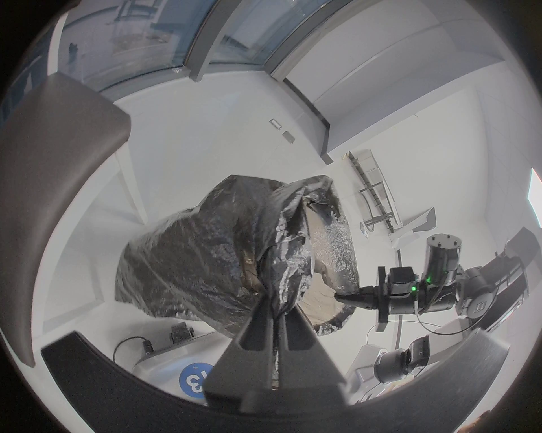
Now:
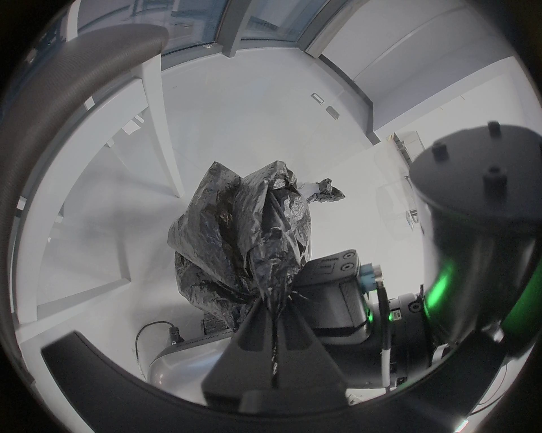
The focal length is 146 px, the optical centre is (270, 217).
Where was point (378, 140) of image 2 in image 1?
[331, 161]
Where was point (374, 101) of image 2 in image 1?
[331, 122]
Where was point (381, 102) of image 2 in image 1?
[339, 123]
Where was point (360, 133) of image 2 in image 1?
[315, 155]
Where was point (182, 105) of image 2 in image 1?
[147, 131]
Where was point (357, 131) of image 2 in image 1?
[312, 153]
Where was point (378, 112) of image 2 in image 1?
[335, 133]
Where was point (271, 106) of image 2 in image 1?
[230, 134]
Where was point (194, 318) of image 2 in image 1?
[163, 332]
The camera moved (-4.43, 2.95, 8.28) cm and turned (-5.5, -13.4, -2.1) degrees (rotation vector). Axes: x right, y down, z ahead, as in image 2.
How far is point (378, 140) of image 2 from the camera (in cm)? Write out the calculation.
In image 1: (331, 161)
Lens distortion: too large to triangulate
Estimated depth ≈ 116.1 cm
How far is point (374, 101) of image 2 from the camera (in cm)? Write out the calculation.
In image 1: (331, 122)
Lens distortion: too large to triangulate
Estimated depth ≈ 156.4 cm
